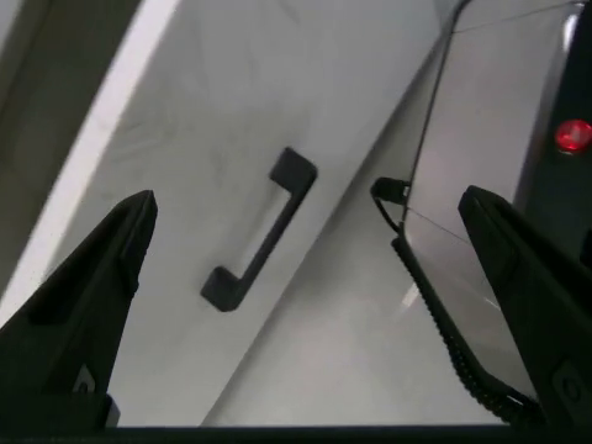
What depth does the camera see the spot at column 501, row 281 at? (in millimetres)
108
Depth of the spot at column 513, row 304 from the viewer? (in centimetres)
10.3
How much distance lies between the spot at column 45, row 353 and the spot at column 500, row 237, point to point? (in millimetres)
108
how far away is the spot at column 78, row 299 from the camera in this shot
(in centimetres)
8.8
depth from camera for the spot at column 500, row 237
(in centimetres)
10.8
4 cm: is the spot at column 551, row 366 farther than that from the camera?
yep
